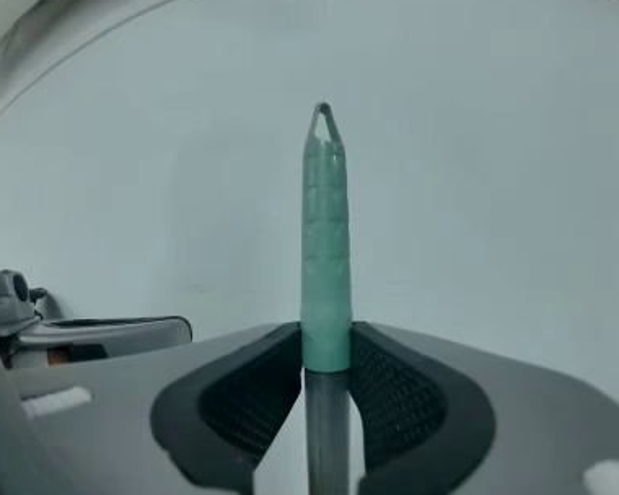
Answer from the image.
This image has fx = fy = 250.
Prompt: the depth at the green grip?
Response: 10.6 cm

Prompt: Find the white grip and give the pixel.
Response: No white grip in view, so I can't say.

